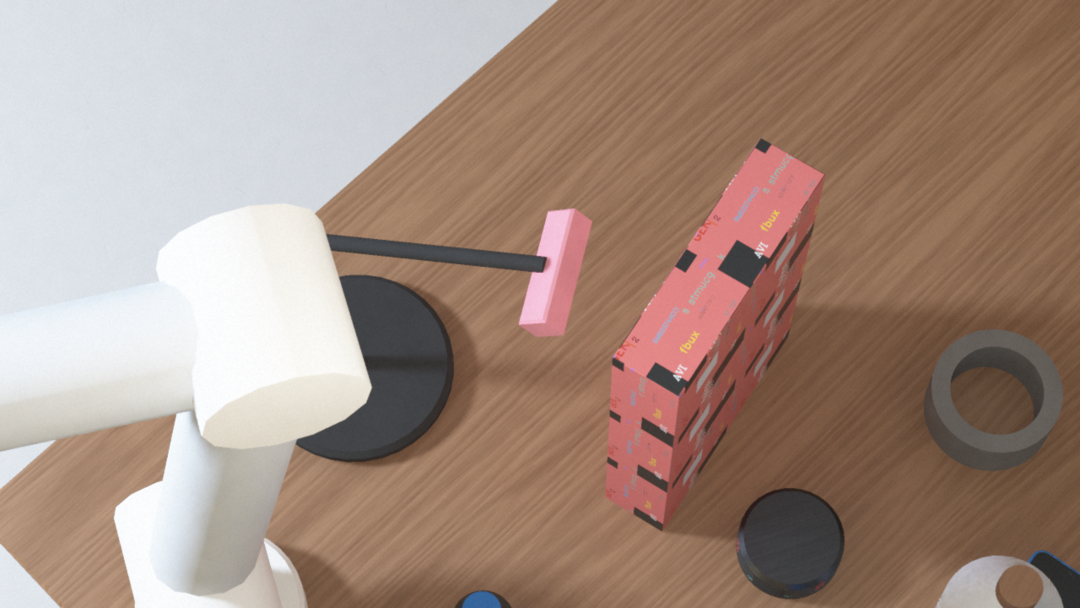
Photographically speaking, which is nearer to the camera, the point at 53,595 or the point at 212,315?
the point at 212,315

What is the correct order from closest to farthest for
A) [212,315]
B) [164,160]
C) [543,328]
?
1. [212,315]
2. [543,328]
3. [164,160]

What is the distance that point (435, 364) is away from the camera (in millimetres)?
2066

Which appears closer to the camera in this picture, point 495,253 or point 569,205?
point 495,253

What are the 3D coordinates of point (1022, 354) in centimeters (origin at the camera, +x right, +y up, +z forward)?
(39.3, -4.1, 203.3)

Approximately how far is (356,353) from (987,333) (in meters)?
0.75

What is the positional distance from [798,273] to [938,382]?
0.17 metres

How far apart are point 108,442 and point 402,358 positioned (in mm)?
253

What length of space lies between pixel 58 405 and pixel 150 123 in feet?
5.63

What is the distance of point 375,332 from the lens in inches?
81.78

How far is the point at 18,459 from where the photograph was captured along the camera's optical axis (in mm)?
2972

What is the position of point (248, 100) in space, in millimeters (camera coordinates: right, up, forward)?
(-368, 257, 3146)

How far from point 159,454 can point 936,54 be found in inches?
29.76

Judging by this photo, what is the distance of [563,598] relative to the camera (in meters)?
2.01

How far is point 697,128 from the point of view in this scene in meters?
2.16

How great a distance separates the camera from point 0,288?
3.05 m

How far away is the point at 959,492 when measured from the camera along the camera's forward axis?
2040mm

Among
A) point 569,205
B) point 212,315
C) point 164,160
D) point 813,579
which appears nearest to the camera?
point 212,315

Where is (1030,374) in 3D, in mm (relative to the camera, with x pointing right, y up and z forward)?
(402, -58, 2046)

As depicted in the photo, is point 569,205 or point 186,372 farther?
point 569,205

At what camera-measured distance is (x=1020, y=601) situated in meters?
1.69

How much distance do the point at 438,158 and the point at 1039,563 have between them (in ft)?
2.01

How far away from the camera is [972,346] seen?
2.04 meters
